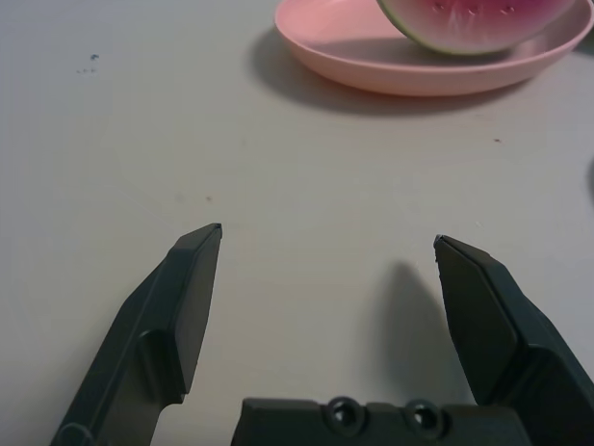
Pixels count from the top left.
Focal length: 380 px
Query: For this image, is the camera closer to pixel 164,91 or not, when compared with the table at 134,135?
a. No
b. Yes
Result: a. No
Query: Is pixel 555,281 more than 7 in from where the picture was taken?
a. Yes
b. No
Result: b. No
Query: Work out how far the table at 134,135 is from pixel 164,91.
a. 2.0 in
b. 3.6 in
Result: a. 2.0 in
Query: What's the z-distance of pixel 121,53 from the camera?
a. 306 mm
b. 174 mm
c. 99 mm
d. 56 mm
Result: a. 306 mm
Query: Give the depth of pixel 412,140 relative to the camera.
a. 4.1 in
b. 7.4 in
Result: b. 7.4 in
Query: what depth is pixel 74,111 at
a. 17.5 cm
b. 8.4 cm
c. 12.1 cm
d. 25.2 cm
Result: d. 25.2 cm
